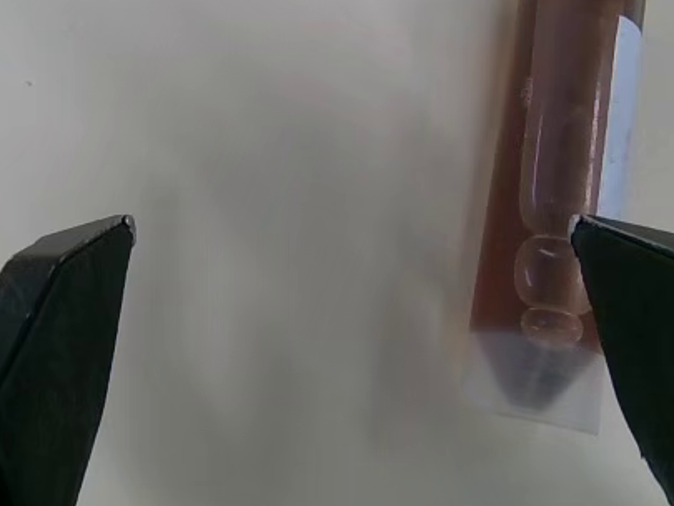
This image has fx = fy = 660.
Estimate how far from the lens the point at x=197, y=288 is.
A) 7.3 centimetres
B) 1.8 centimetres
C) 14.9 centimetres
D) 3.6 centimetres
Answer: C) 14.9 centimetres
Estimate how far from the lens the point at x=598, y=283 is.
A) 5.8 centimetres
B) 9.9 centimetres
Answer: B) 9.9 centimetres
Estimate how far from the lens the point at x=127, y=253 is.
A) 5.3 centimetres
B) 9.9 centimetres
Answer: B) 9.9 centimetres
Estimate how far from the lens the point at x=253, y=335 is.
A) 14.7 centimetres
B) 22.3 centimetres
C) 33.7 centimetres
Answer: A) 14.7 centimetres
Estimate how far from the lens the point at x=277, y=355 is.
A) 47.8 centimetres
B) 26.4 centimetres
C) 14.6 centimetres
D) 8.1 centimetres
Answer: C) 14.6 centimetres
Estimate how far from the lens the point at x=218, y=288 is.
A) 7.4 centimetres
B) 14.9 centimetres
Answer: B) 14.9 centimetres
